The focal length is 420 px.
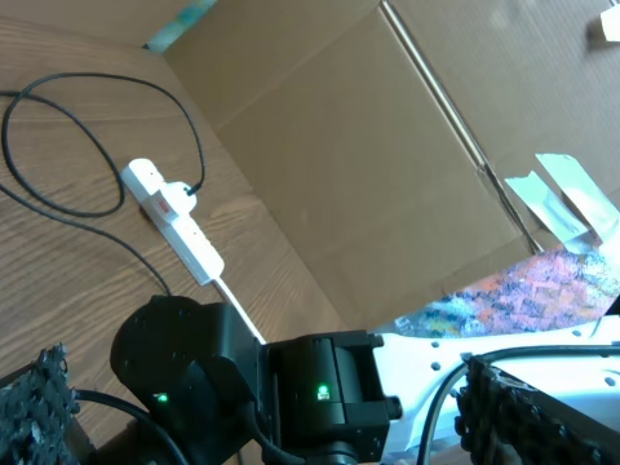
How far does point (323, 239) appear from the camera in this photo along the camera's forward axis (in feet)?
3.174

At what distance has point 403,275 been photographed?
0.953m

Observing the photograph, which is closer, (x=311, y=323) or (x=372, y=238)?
(x=311, y=323)

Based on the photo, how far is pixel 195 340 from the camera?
0.220 metres

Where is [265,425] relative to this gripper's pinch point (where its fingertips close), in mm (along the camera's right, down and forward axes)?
(-17, 81, 152)

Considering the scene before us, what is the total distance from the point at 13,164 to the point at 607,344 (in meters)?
0.554

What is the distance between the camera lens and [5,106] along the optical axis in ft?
1.498

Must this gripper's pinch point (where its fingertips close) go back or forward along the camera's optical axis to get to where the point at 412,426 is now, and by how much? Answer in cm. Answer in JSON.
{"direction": "forward", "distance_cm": 15.9}

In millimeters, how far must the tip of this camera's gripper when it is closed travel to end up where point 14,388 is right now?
50

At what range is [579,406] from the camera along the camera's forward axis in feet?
0.896

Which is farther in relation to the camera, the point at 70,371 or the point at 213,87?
the point at 213,87

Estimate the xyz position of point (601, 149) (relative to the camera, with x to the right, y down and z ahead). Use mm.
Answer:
(542, -156, 832)

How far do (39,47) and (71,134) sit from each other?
15.5cm

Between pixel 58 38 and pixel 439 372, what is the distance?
70.2cm

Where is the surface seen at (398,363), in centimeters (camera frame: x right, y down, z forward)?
(5.7, 8.6, 28.0)

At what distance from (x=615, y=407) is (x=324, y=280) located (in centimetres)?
73.8

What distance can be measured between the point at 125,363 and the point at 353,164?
75.0 centimetres

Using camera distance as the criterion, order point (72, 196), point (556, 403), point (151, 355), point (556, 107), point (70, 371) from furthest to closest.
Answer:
point (556, 107) → point (72, 196) → point (70, 371) → point (151, 355) → point (556, 403)

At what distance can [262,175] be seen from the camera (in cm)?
96.3

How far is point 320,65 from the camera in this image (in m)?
0.871

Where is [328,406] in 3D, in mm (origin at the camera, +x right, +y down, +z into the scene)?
(11, 104, 252)

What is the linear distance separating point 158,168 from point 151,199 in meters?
0.119

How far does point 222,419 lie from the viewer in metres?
0.246

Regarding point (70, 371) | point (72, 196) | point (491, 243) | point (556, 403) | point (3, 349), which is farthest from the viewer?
point (491, 243)

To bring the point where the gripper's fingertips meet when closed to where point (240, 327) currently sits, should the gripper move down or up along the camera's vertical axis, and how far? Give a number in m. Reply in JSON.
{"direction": "down", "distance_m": 0.020}

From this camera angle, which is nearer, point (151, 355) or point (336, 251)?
point (151, 355)

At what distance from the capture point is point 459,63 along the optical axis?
2.692 ft
